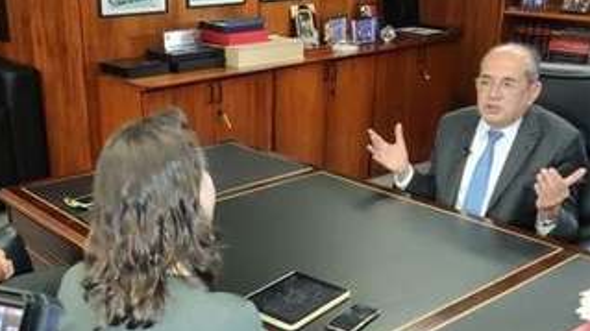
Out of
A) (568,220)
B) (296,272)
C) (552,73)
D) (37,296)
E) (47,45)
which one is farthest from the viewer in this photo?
(47,45)

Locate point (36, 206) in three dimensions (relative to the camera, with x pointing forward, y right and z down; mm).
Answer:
(2136, -814, 126)

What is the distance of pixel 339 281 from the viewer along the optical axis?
64.0 inches

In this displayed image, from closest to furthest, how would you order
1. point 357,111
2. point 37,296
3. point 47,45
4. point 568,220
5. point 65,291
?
point 37,296
point 65,291
point 568,220
point 47,45
point 357,111

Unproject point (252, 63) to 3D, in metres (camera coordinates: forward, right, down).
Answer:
(3.95, -0.25, -0.55)

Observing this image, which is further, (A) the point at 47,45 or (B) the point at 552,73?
(A) the point at 47,45

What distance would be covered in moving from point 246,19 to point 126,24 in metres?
0.70

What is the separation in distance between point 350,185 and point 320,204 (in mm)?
201

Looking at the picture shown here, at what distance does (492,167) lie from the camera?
2.40 m

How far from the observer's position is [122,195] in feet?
3.72

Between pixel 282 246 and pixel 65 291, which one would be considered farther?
pixel 282 246

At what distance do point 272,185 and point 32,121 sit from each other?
2.24 m

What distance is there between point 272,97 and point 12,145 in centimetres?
151

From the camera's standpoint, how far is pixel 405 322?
1452mm

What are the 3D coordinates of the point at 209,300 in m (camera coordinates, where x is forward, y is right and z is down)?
(1.13, -0.14, 0.22)

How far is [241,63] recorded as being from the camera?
3905mm

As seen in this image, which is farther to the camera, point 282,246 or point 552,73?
point 552,73

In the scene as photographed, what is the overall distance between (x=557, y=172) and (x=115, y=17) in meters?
2.50

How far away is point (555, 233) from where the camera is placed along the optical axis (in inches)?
88.7

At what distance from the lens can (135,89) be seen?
11.5ft

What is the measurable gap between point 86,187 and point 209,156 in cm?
50

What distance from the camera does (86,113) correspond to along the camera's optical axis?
3.77 meters

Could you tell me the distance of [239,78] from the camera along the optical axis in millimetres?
3884
